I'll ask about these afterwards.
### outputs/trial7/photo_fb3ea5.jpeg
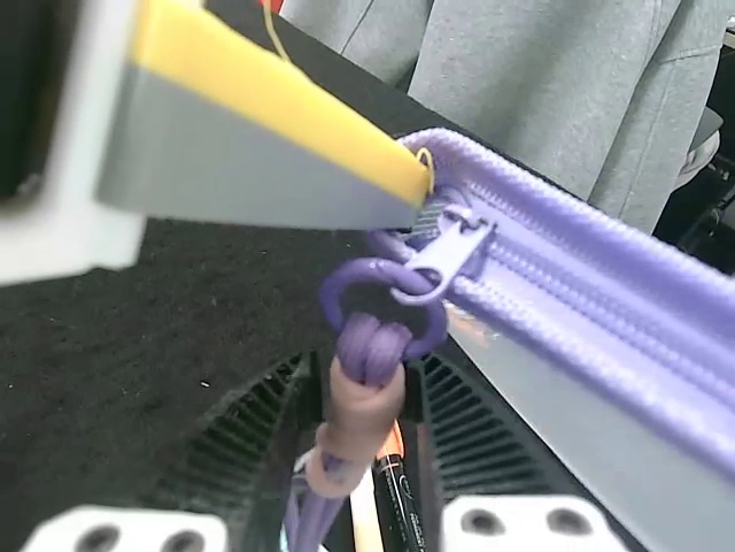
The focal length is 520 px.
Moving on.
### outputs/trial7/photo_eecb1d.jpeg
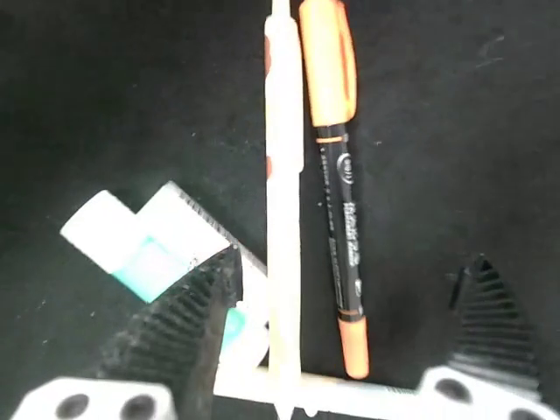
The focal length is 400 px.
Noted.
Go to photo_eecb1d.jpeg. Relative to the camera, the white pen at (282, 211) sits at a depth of 13.6 centimeters.
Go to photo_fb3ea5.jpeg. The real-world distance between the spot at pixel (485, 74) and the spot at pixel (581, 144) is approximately 14.6 centimeters.
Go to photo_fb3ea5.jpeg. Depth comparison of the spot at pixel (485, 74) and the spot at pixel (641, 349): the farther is the spot at pixel (485, 74).
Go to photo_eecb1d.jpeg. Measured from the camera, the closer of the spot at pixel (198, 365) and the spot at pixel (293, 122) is the spot at pixel (198, 365).
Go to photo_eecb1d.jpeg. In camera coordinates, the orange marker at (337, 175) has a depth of 14.2 centimeters.
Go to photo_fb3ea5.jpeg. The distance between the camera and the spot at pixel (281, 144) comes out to 6.7 centimeters.
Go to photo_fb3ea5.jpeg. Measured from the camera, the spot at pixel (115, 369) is 25.4 centimeters away.
